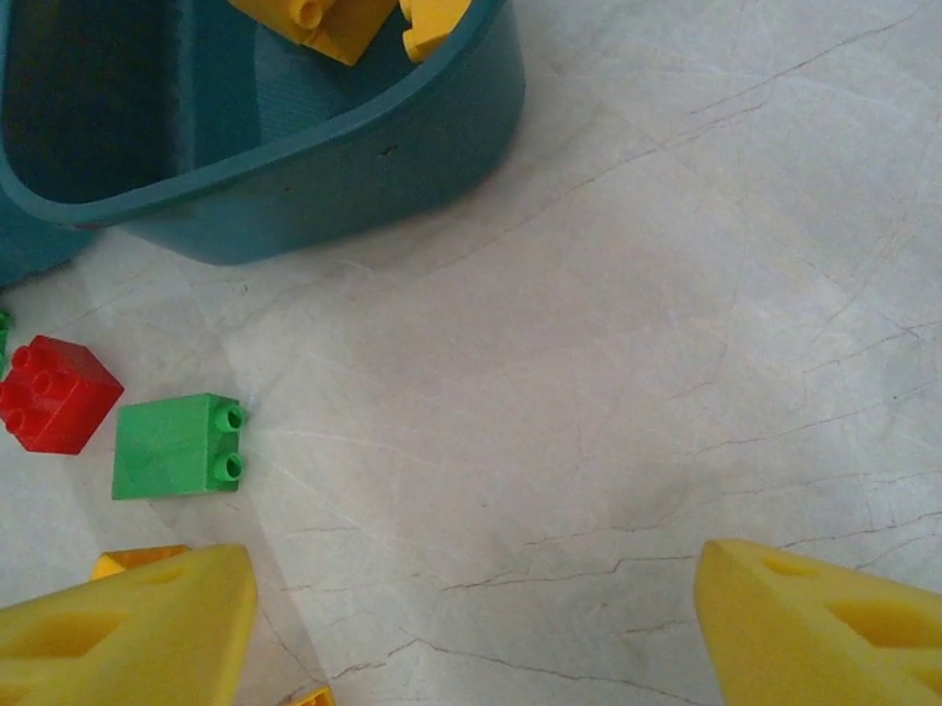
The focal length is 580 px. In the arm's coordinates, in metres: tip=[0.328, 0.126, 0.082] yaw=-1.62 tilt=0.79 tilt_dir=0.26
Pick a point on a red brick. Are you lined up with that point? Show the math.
Red brick: pixel (56, 390)
Where the gripper would land, going straight down: (549, 551)
Gap right in the picture ≈ -0.166 m
Gap up in the picture ≈ 0.052 m
Picture right, in the arm's axes = (cos(yaw), sin(yaw)) = (cos(-1.62), sin(-1.62)) = (-0.049, -0.999)
Picture up, in the arm's axes = (-sin(yaw), cos(yaw)) = (0.999, -0.049)
Move = gap right · picture right + gap up · picture up = -0.166 · (-0.049, -0.999) + 0.052 · (0.999, -0.049) = (0.060, 0.163) m
New position = tip + move = (0.328, 0.126) + (0.060, 0.163) = (0.388, 0.289) m
Length of the move = √(0.060² + 0.163²) = 0.174 m
Lined up (within 0.02 m)? 0.174 ≥ 0.02, so no
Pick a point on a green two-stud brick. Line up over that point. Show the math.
Green two-stud brick: pixel (177, 446)
Where the gripper would land, going straight down: (549, 551)
Gap right in the picture ≈ -0.116 m
Gap up in the picture ≈ 0.031 m
Picture right, in the arm's axes = (cos(yaw), sin(yaw)) = (cos(-1.62), sin(-1.62)) = (-0.049, -0.999)
Picture up, in the arm's axes = (-sin(yaw), cos(yaw)) = (0.999, -0.049)
Move = gap right · picture right + gap up · picture up = -0.116 · (-0.049, -0.999) + 0.031 · (0.999, -0.049) = (0.037, 0.114) m
New position = tip + move = (0.328, 0.126) + (0.037, 0.114) = (0.365, 0.240) m
Length of the move = √(0.037² + 0.114²) = 0.120 m
Lined up before moving (within 0.02 m)? 0.120 ≥ 0.02, so no
